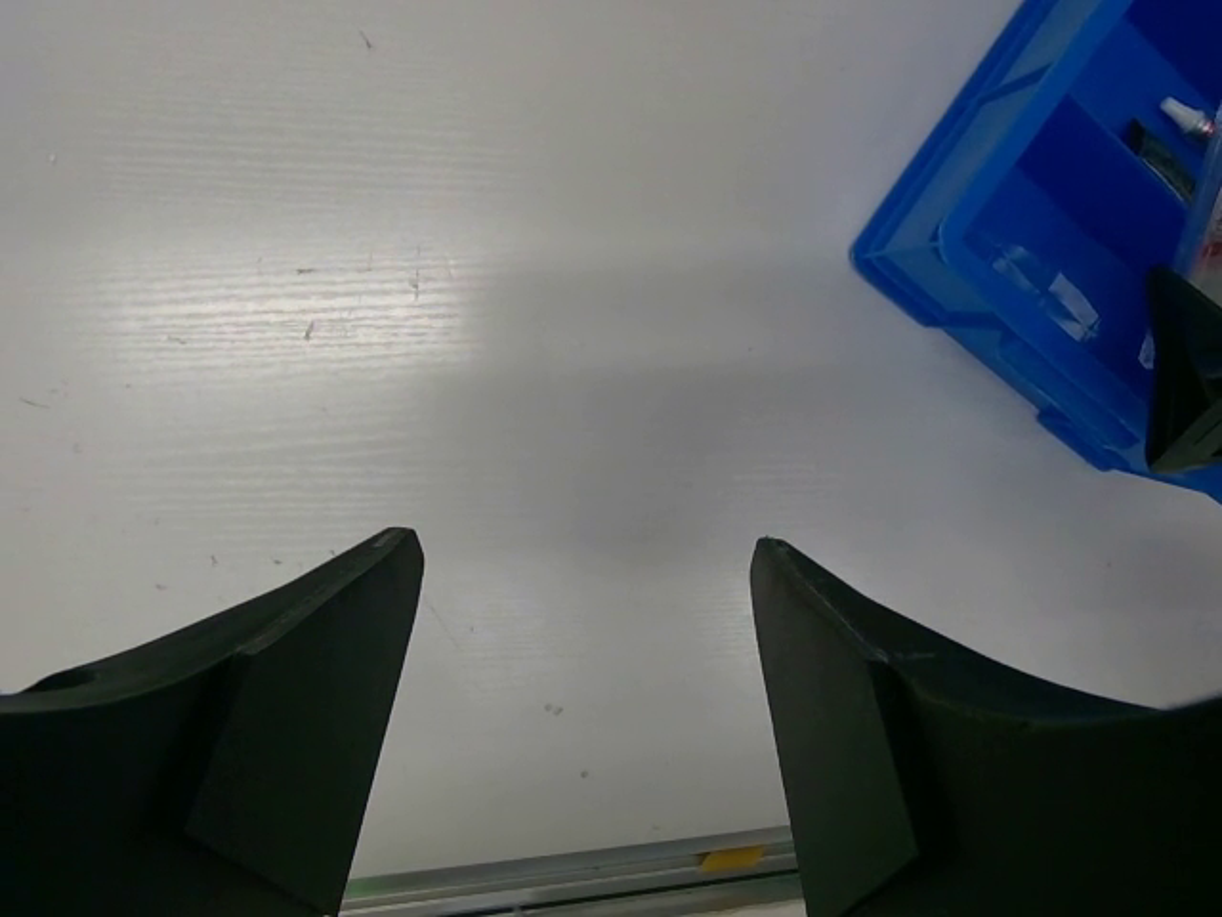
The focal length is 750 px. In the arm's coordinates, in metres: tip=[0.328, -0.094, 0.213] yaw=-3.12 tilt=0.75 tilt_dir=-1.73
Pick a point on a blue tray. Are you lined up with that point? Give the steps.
Blue tray: at (1016, 239)
Where the gripper would land if lowered vertically: (526, 439)
Error right in the picture ≈ 0.233 m
Error up in the picture ≈ 0.095 m
Picture right, in the arm's axes = (cos(yaw), sin(yaw)) = (cos(-3.12), sin(-3.12)) = (-1.000, -0.022)
Picture up, in the arm's axes = (-sin(yaw), cos(yaw)) = (0.022, -1.000)
Move = error right × picture right + error up × picture up = 0.233 × (-1.000, -0.022) + 0.095 × (0.022, -1.000) = (-0.231, -0.100) m
Target = tip + move = (0.328, -0.094) + (-0.231, -0.100) = (0.097, -0.194) m
Length of the move = √((-0.231)² + (-0.100)²) = 0.252 m
Lined up (within 0.02 m)? 0.252 ≥ 0.02, so no
